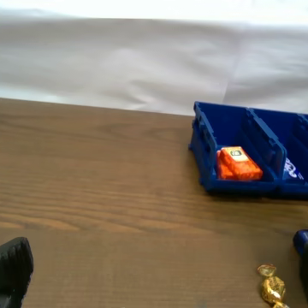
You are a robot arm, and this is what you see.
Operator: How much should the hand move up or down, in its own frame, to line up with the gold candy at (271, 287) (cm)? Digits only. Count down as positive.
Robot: 16.8
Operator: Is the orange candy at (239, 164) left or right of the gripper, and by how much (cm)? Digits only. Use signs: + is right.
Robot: 9.5
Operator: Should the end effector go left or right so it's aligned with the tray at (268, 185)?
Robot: right
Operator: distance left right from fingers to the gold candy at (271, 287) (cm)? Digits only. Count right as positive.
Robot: 10.4
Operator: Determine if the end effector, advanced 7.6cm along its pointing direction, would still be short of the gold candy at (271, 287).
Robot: yes
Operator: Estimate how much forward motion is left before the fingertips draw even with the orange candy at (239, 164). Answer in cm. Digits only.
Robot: 28.1
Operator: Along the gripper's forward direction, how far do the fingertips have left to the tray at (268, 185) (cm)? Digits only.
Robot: 26.0
